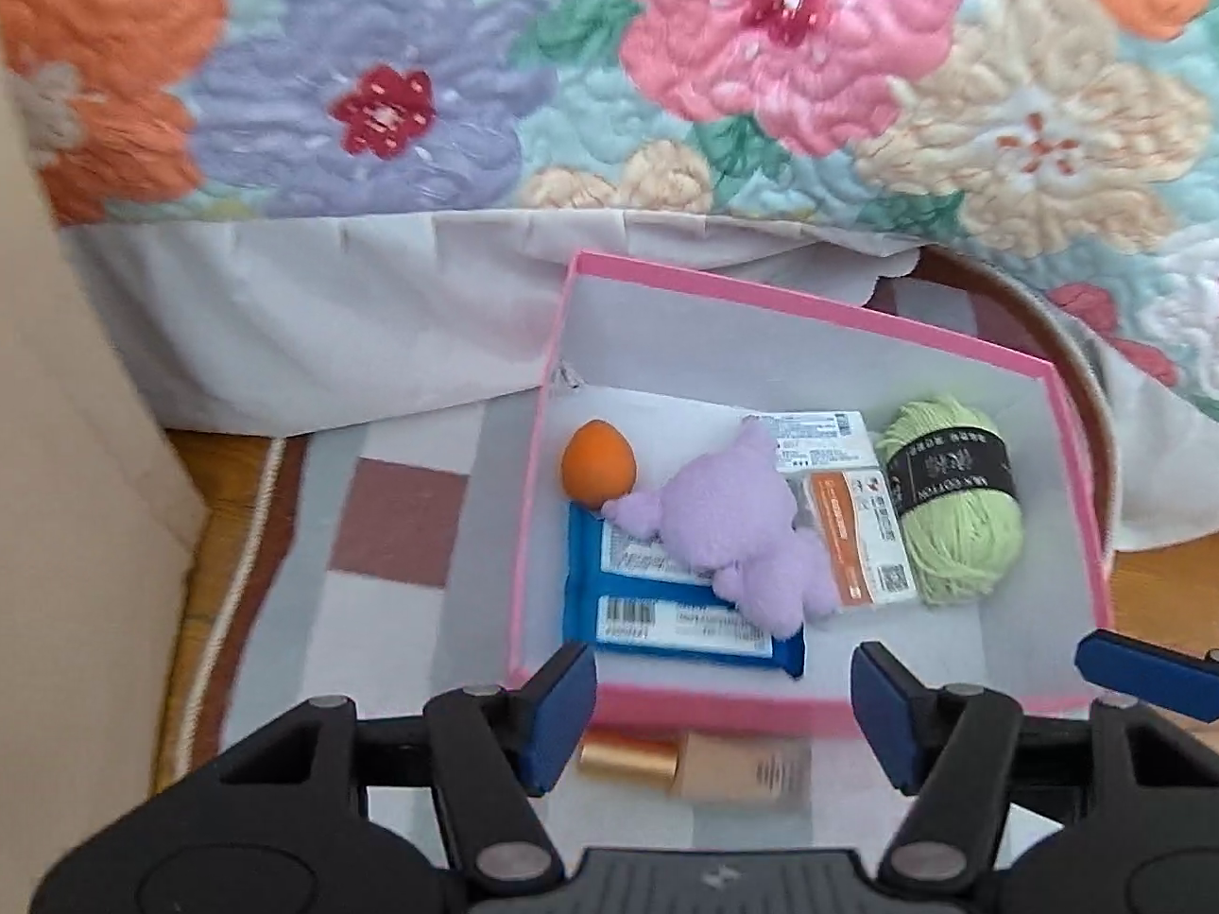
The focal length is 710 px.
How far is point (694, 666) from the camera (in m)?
0.34
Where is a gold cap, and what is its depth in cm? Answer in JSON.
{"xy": [629, 759], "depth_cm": 30.2}
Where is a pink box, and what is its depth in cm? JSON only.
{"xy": [1084, 515], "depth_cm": 34.3}
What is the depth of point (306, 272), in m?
0.28
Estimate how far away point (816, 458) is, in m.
0.41
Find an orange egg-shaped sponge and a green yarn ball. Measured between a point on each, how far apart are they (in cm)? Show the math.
Orange egg-shaped sponge: at (597, 463), depth ≈ 35.4 cm
Green yarn ball: at (961, 496), depth ≈ 36.6 cm
Difference in the image plane ≈ 19.2 cm
Depth difference = 36.6 - 35.4 = 1.2 cm
Distance = sqrt(difference in the image plane^2 + depth difference^2) = sqrt(19.2^2 + 1.2^2) = 19.2 cm
